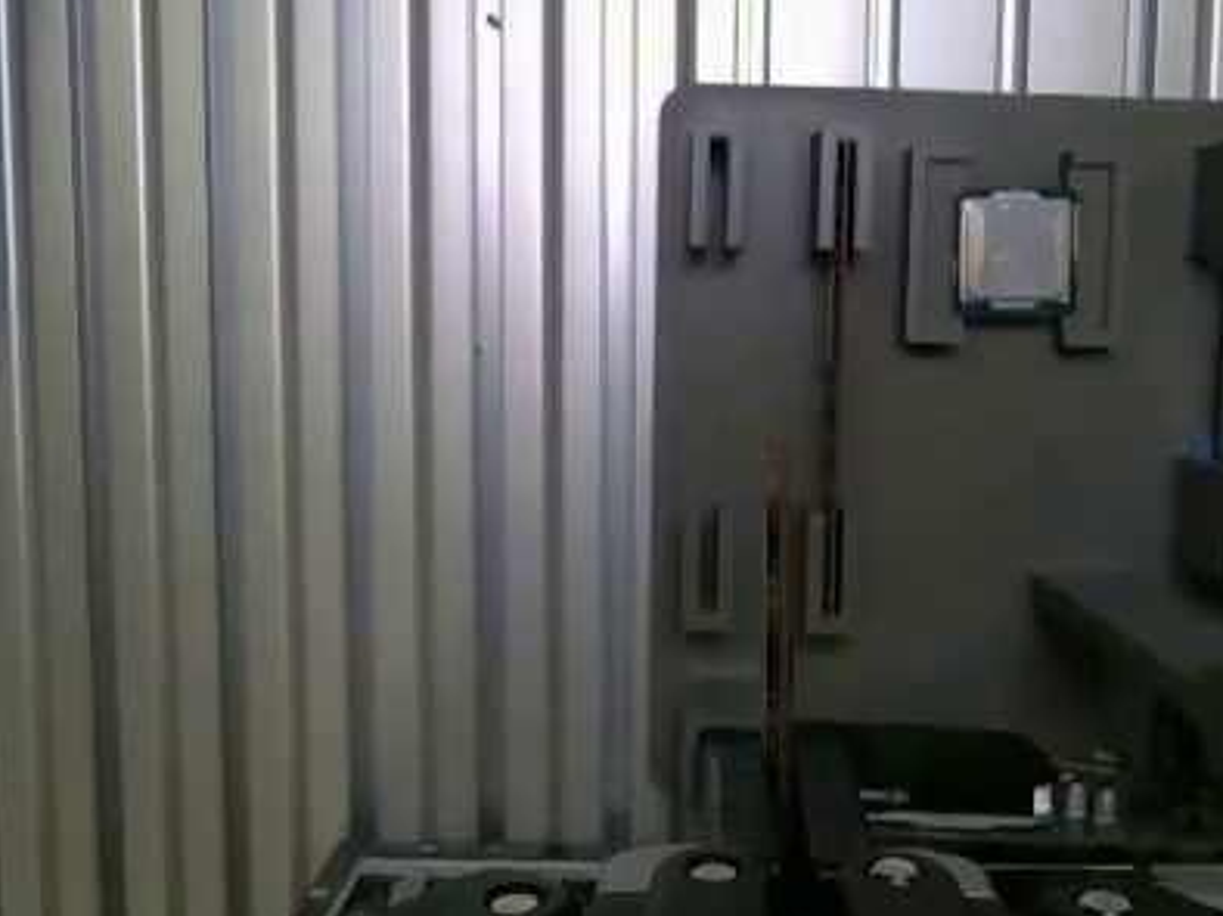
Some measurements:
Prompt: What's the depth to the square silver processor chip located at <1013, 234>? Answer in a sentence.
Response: The square silver processor chip located at <1013, 234> lies at roughly 13.9 in from the camera.

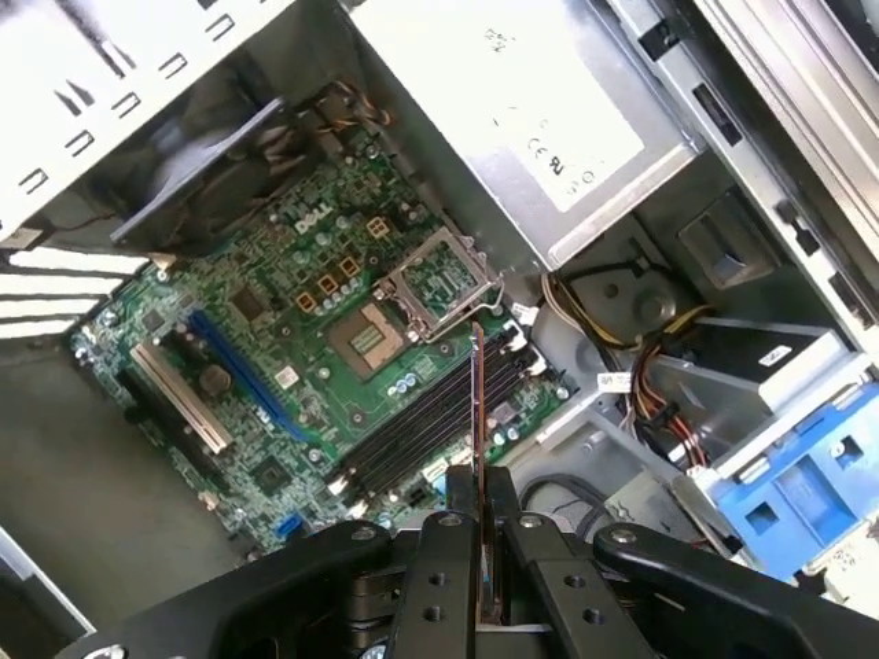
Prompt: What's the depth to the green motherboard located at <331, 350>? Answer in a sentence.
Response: The green motherboard located at <331, 350> lies at roughly 14.3 in from the camera.

